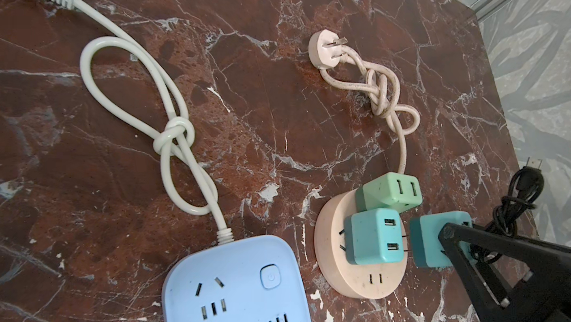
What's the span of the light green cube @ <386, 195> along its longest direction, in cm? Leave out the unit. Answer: 5.6
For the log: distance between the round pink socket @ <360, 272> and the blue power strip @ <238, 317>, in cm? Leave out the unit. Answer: 11.7
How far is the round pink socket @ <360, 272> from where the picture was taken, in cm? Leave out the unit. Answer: 25.1
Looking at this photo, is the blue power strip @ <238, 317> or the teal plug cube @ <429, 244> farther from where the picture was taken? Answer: teal plug cube
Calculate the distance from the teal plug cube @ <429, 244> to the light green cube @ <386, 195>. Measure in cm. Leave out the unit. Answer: 5.3
